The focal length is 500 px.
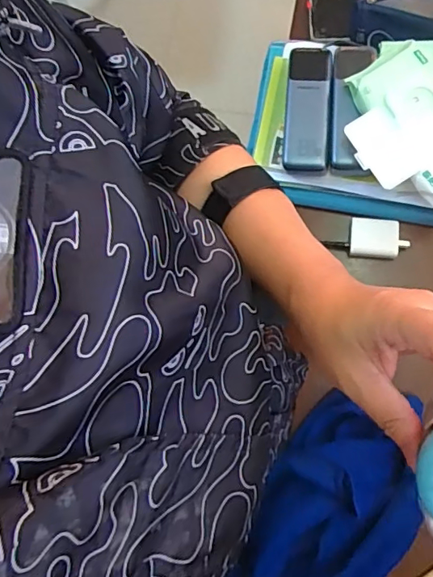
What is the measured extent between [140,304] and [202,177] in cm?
15.4

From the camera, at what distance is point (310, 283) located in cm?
29.7

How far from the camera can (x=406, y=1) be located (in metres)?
0.531

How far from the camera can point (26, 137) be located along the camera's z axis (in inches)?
8.14

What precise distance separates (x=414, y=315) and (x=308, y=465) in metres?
0.362

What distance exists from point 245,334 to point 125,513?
0.100 meters

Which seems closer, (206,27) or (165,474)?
(165,474)

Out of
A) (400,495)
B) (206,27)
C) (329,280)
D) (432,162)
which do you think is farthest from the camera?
(206,27)

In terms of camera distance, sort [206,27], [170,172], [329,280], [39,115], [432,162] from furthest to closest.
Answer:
[206,27], [432,162], [170,172], [329,280], [39,115]

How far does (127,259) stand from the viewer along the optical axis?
21.5 cm

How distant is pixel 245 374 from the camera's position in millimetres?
280

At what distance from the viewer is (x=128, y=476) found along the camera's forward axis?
221 millimetres

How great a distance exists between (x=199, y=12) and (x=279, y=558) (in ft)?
5.148

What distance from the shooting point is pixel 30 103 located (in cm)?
20.5

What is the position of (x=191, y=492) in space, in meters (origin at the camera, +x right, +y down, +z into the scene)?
(-0.007, 0.086, 0.247)

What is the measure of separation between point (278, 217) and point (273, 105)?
1.121ft

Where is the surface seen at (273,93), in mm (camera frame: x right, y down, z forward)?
(75, -256, 608)

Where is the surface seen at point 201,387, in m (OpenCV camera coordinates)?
(-0.004, 0.045, 0.261)

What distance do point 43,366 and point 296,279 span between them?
154 mm

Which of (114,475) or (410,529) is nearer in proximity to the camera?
(114,475)

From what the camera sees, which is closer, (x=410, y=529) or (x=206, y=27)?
(x=410, y=529)

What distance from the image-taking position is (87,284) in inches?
8.06

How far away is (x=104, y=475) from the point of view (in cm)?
21.3
